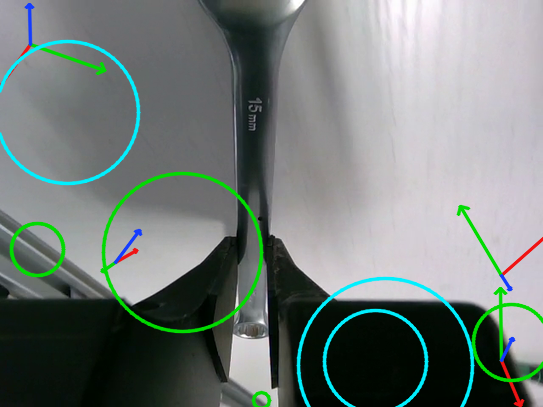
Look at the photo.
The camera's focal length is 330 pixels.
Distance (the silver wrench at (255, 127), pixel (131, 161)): 60 mm.
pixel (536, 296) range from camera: 225 mm.
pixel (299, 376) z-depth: 32 mm.
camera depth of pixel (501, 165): 140 mm.
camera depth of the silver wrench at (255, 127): 107 mm.
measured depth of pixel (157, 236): 173 mm.
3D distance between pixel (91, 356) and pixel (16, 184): 148 mm.
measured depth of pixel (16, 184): 145 mm.
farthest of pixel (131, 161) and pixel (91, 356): Pixel (131, 161).
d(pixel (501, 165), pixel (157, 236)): 163 mm.
